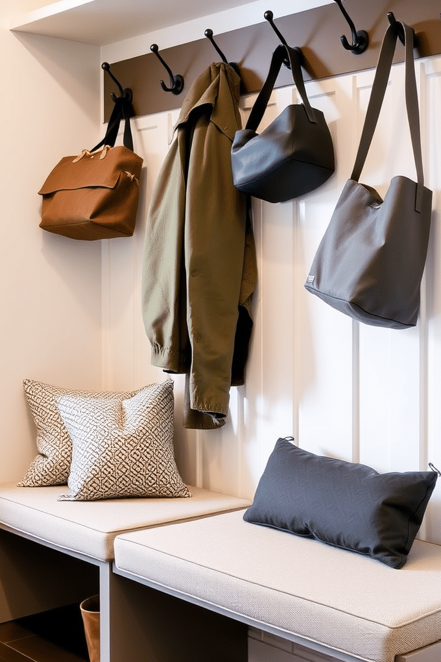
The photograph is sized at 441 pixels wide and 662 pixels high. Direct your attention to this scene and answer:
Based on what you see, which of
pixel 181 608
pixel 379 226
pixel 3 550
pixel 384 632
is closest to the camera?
pixel 384 632

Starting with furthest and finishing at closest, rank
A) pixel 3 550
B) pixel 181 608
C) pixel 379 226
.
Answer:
pixel 3 550
pixel 181 608
pixel 379 226

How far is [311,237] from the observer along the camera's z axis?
8.56 ft

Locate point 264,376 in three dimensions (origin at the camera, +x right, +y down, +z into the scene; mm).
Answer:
(133, 137, 2760)

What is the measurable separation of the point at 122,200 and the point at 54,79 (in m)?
0.56

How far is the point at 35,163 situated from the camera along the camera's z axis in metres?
3.21

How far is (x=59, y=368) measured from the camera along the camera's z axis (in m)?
3.31

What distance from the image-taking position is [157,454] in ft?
9.34

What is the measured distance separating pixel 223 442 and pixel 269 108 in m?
1.06

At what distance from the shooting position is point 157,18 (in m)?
2.95

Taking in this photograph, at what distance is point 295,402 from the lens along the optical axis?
8.73 ft

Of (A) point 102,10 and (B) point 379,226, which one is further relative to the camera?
(A) point 102,10

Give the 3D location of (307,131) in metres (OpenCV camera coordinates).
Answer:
(0.23, -0.53, 2.40)

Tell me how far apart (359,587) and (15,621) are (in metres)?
1.60

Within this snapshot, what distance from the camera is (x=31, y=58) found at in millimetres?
3182

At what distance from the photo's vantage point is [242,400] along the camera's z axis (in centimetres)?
283

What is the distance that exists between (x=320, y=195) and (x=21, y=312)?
3.96 ft

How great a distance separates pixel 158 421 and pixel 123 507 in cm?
30

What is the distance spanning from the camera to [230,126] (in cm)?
270

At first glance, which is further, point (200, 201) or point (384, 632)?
point (200, 201)

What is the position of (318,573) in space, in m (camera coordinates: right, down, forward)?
(0.22, 0.55, 2.05)

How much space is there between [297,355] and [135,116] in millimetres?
1124
